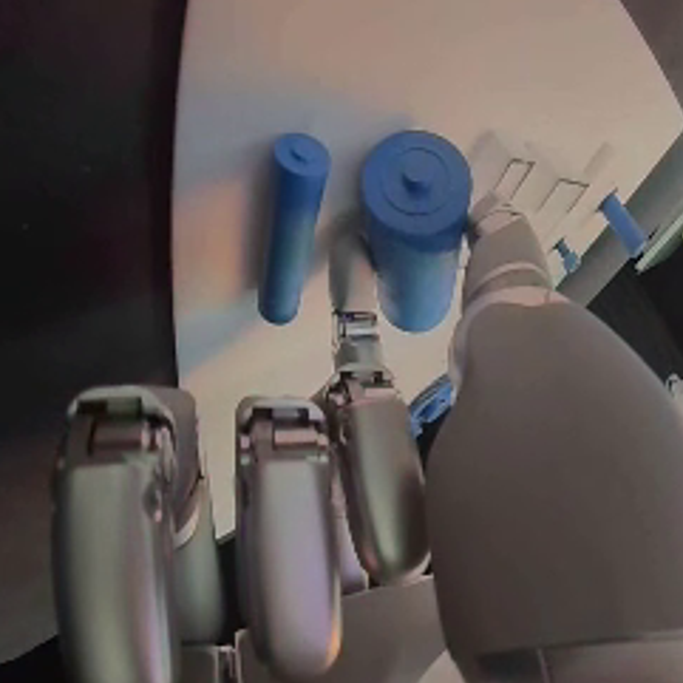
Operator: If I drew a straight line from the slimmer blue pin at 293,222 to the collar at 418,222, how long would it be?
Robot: 1.4 in or so.
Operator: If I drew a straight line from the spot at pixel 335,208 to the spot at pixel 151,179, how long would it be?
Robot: 2.3 in or so.
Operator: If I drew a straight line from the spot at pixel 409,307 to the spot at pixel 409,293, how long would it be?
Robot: 0.3 in or so.
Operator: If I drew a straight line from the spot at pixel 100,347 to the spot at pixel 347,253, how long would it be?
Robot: 3.3 in or so.
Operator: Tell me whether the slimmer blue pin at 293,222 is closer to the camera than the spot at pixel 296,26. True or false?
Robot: False
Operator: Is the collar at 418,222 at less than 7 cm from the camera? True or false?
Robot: False
